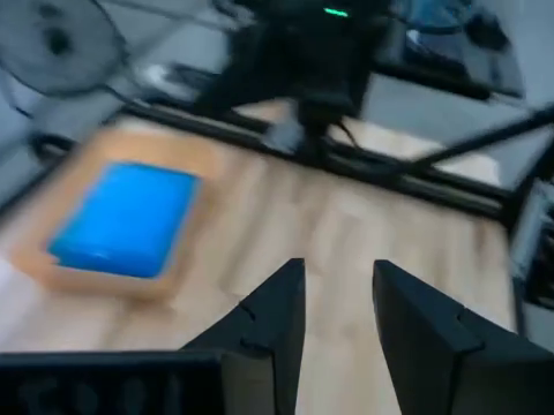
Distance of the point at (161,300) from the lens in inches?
About 19.2 in
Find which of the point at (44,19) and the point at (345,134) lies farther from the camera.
The point at (44,19)
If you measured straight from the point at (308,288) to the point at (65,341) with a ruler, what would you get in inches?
About 11.7 in
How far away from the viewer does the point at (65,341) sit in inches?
About 17.6 in
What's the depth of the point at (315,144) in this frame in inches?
About 25.9 in
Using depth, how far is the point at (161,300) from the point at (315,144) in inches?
About 14.1 in
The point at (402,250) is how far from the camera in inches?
About 22.2 in
